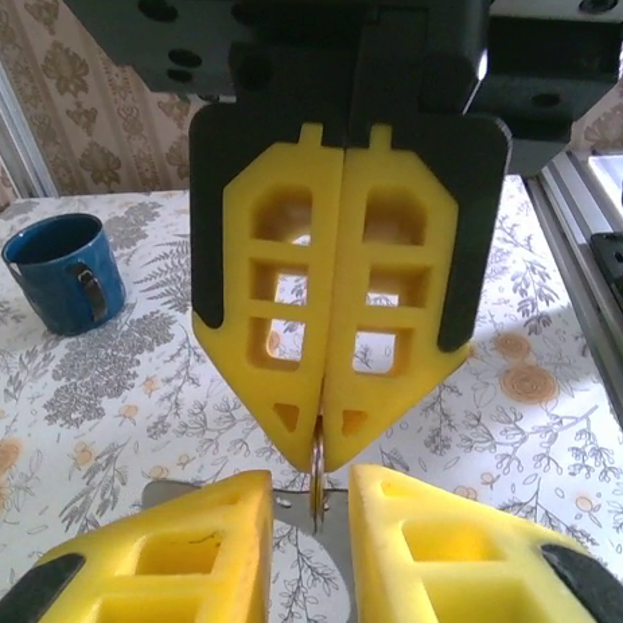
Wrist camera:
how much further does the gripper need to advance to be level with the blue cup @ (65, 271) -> 13.4 in
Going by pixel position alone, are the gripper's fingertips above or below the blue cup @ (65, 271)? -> below
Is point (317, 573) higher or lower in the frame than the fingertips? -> lower
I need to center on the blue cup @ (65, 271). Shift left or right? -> left
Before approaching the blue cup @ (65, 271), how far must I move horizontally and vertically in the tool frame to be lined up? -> 8.0 in to the left, 3.9 in down
